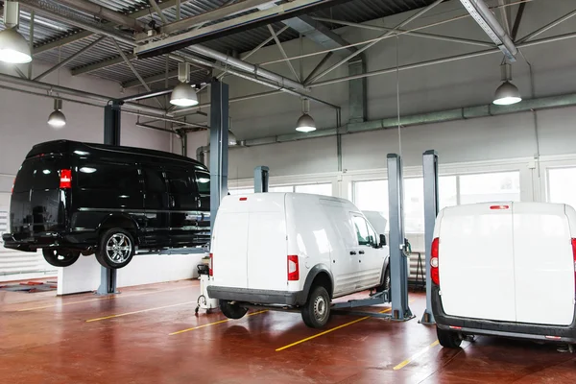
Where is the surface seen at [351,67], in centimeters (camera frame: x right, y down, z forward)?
(183, -357, 1427)

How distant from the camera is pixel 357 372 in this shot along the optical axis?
5.37 meters

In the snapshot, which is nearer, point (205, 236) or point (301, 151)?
point (205, 236)

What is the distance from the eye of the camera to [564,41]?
37.6 feet

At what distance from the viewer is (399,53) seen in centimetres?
1370

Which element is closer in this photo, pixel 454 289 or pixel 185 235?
pixel 454 289

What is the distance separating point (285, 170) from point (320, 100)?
8.41 ft

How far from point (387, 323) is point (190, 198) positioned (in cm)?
450

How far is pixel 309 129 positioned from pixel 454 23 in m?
4.60

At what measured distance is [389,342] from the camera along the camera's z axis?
6.82 metres

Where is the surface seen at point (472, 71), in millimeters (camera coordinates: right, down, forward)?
(4703, -3066, 12656)

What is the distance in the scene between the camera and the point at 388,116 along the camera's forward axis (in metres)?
14.0

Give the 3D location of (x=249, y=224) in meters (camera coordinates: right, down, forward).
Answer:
(-0.57, 0.47, 7.23)

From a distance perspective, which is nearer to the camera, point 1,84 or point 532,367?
point 532,367

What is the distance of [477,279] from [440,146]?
813 cm

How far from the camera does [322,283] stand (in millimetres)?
7586

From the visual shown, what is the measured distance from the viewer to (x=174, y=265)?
48.4 ft

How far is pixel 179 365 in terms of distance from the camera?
573 centimetres

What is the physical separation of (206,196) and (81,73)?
29.3ft

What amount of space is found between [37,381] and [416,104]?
11.2 m

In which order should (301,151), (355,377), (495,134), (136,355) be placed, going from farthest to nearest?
(301,151), (495,134), (136,355), (355,377)

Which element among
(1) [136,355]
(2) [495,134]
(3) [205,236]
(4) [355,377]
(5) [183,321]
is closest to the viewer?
(4) [355,377]

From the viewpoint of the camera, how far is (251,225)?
23.7 feet
